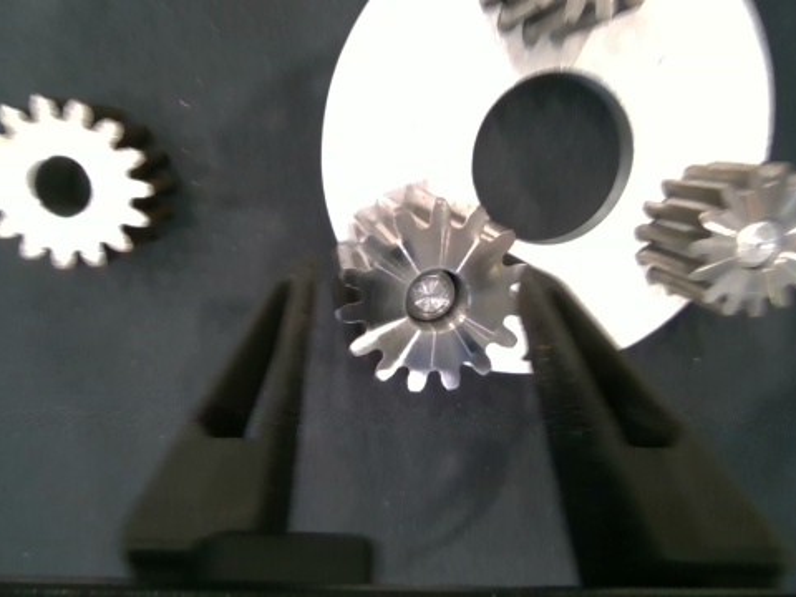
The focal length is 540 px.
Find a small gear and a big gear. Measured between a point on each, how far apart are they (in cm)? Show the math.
Small gear: pixel (63, 179), depth ≈ 13.8 cm
Big gear: pixel (423, 299), depth ≈ 13.1 cm
Offset across the image ≈ 9.7 cm
Depth offset = 13.8 − 13.1 = 0.7 cm
Straight-line distance = √(offset across the image² + depth offset²) = √(9.7² + 0.7²) = 9.7 cm
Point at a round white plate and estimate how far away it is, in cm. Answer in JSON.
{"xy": [682, 108], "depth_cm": 16.4}
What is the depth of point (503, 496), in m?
0.202
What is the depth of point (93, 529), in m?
0.186
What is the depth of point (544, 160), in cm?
16.8
